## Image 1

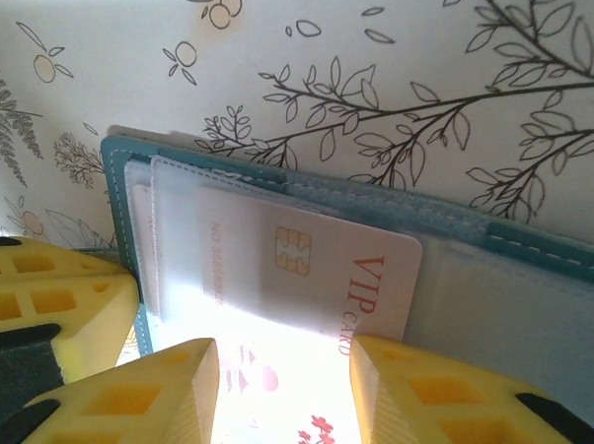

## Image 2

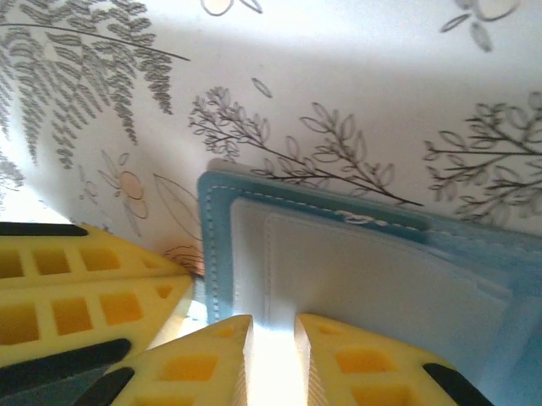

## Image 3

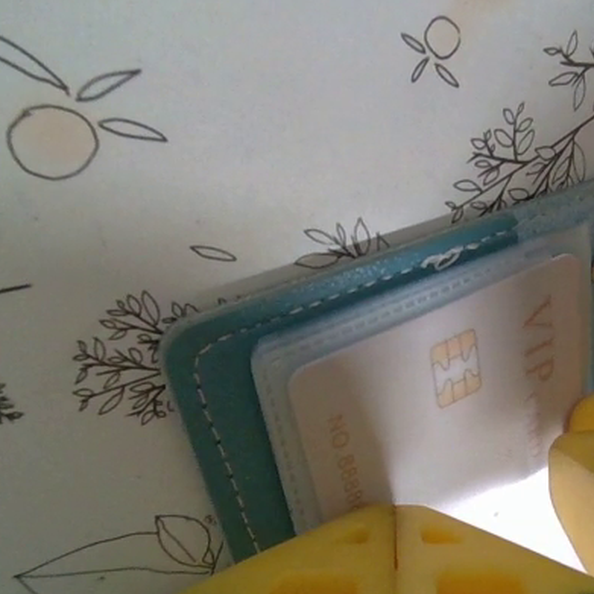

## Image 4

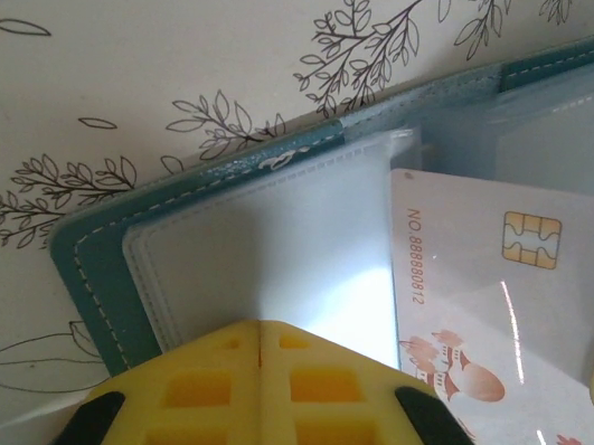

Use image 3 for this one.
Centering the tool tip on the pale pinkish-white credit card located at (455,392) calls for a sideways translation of 0.01 m to the right.
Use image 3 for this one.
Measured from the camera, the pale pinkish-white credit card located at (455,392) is 0.09 m away.
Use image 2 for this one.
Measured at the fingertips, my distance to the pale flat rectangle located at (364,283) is 0.03 m.
